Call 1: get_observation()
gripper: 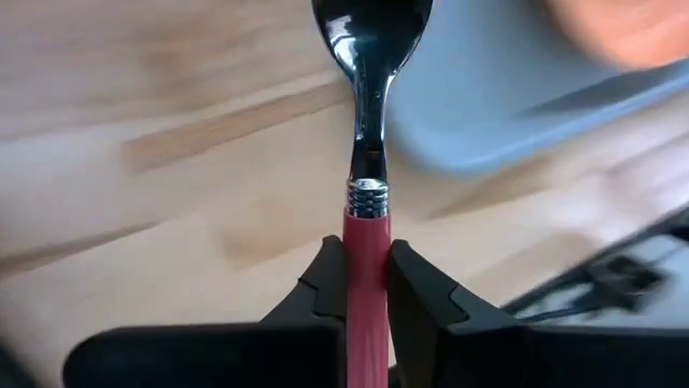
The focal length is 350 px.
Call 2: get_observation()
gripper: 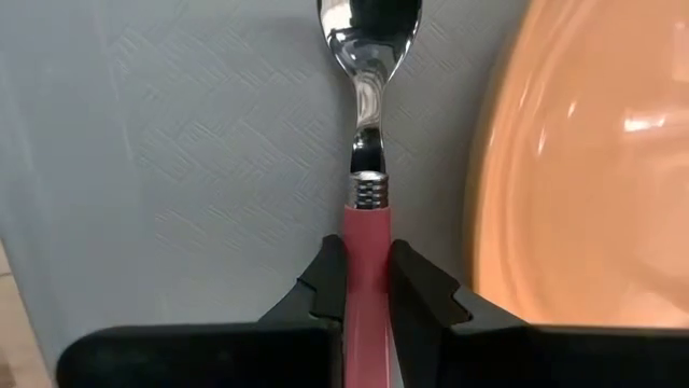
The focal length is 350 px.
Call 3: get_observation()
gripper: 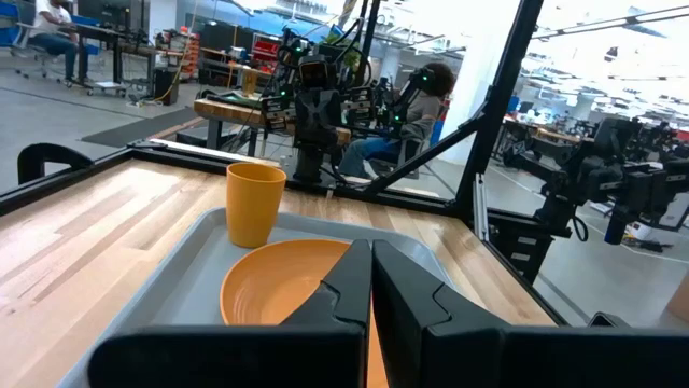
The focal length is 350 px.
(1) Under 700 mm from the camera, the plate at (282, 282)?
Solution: Yes.
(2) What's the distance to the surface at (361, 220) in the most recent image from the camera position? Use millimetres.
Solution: 668 mm, roughly.
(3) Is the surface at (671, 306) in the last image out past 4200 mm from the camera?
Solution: No.
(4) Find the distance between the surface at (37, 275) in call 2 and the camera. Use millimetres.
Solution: 96 mm.
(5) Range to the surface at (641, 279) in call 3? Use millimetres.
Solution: Approximately 3036 mm.
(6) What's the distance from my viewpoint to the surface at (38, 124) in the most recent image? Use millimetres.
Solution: The surface at (38, 124) in the most recent image sits about 3393 mm away.
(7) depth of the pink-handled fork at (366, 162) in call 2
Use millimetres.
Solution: It's roughly 97 mm from the lens.
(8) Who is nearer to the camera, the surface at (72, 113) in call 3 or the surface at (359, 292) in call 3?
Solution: The surface at (359, 292) in call 3 is the nearer one.
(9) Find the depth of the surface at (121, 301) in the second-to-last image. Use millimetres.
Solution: It's about 103 mm away.
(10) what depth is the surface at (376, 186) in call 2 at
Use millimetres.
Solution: 97 mm, roughly.
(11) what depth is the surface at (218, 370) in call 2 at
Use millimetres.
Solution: It's about 35 mm away.
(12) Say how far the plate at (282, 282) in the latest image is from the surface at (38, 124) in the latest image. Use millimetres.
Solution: Close to 4289 mm.
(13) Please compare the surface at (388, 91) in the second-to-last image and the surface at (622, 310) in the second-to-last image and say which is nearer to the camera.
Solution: the surface at (388, 91) in the second-to-last image
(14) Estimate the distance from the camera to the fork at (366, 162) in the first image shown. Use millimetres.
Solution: 92 mm.
